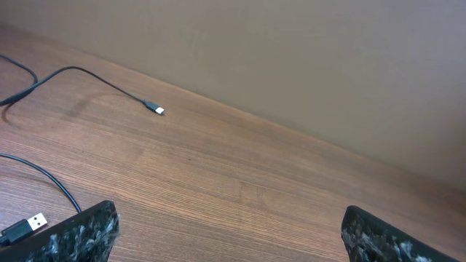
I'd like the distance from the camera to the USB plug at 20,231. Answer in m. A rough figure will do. 0.21 m
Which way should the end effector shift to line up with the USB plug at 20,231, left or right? Left
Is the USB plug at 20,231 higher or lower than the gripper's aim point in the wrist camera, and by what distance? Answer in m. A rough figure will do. Down by 0.10 m
